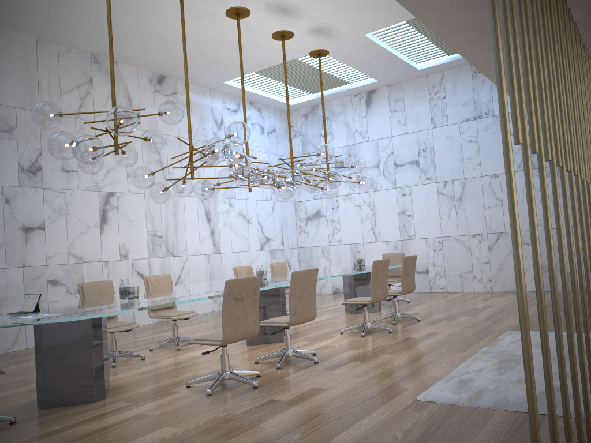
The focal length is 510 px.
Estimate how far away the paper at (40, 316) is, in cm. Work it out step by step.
Edges: (10, 319), (63, 314)
Physical size ≈ 42.1 cm
Apparent size = √((63 - 10)² + (319 - 314)²) = 53 px
Distance = focal length × physical size / apparent size = 510 × 42.1 / 53 = 405.1 cm
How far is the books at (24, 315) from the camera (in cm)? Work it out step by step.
Edges: (9, 318), (42, 314)
Physical size ≈ 26.8 cm
Apparent size = √((42 - 9)² + (318 - 314)²) = 33 px
Distance = focal length × physical size / apparent size = 510 × 26.8 / 33 = 414.2 cm
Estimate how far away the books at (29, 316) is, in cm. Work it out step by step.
Edges: (8, 319), (55, 314)
Physical size ≈ 37.9 cm
Apparent size = √((55 - 8)² + (319 - 314)²) = 47 px
Distance = focal length × physical size / apparent size = 510 × 37.9 / 47 = 411.3 cm
